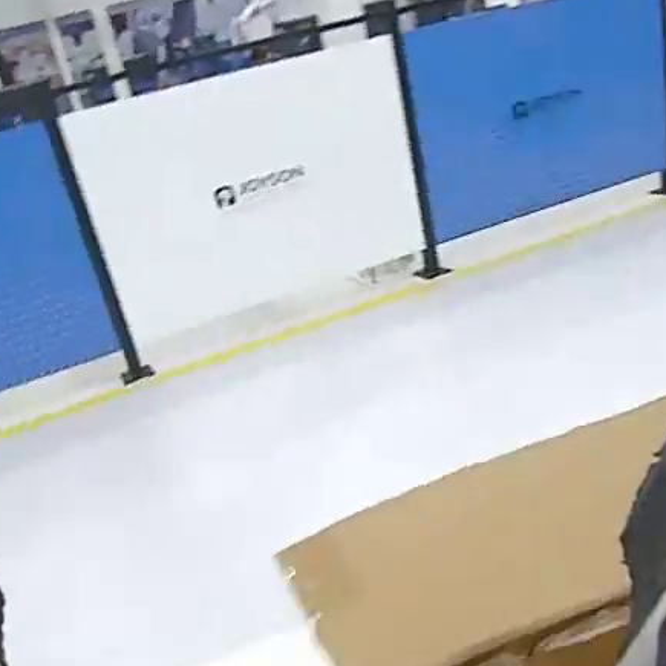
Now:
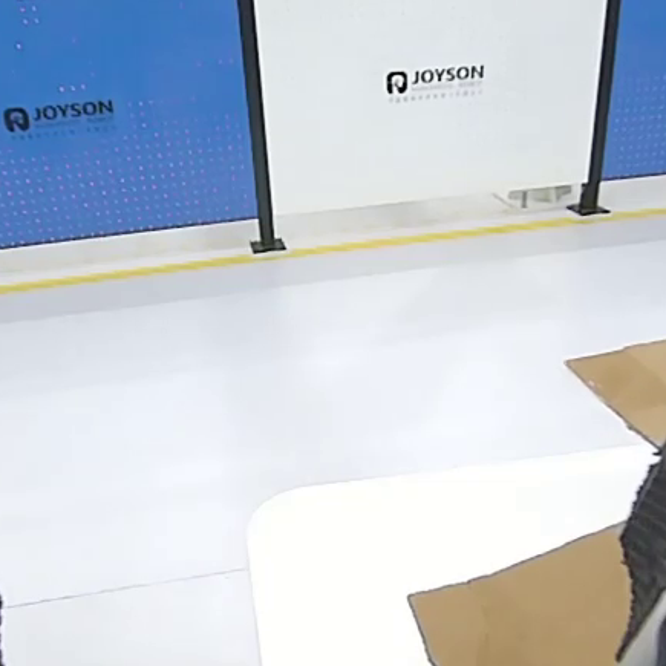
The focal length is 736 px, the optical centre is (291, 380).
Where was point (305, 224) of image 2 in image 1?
[170, 345]
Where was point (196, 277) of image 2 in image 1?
[71, 423]
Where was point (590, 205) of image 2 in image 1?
[433, 268]
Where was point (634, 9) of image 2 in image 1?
[425, 89]
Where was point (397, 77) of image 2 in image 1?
[224, 191]
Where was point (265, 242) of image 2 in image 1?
[134, 371]
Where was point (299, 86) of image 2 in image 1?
[132, 219]
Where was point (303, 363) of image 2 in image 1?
[187, 490]
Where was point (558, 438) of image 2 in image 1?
hidden
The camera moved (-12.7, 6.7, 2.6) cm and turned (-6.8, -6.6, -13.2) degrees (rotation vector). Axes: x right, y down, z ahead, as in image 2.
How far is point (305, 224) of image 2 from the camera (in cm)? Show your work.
Same point in image 1: (170, 345)
Lens distortion: small
With the camera's turn undone = (170, 345) rotated by (6.8, 6.6, 13.2) degrees = (275, 241)
Parallax in x = 275 − 305 = -30 px
Pixels from centre = 275 − 291 = -16 px
Depth = (focal length × move right − pixels from centre × move ahead) ÷ parallax = (736 × (-12.7) − (-16) × 2.6) ÷ (-30) = (-9347.2 − (-41.6)) ÷ (-30) = -9305.6 ÷ (-30) = 310.2 cm
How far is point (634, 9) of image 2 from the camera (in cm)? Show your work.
Same point in image 1: (425, 89)
Lens distortion: too large to triangulate
Depth by eye ≈ 277.3 cm
